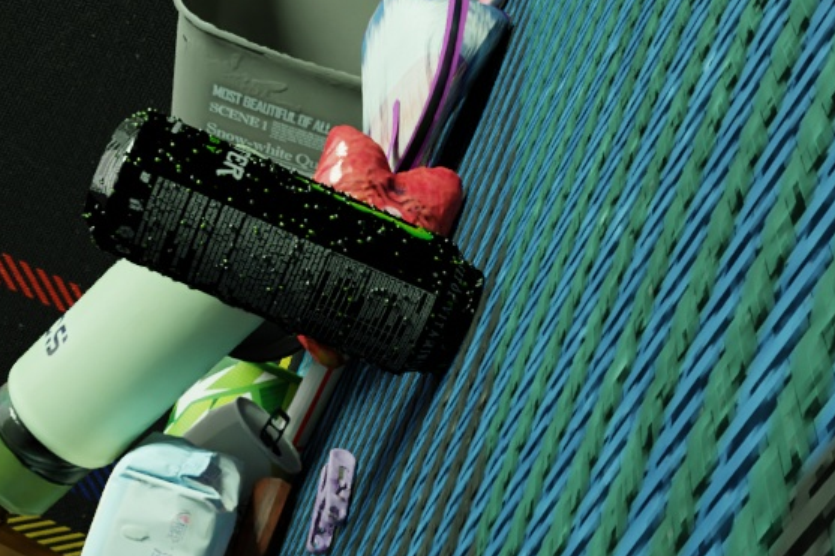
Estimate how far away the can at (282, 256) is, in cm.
48.7
